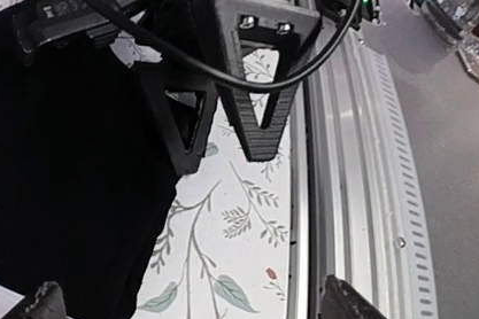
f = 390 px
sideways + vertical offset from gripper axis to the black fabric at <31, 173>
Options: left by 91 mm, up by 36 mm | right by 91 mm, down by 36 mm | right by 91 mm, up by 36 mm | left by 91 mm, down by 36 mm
left by 91 mm, down by 36 mm
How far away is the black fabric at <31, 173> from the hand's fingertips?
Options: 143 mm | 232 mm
143 mm
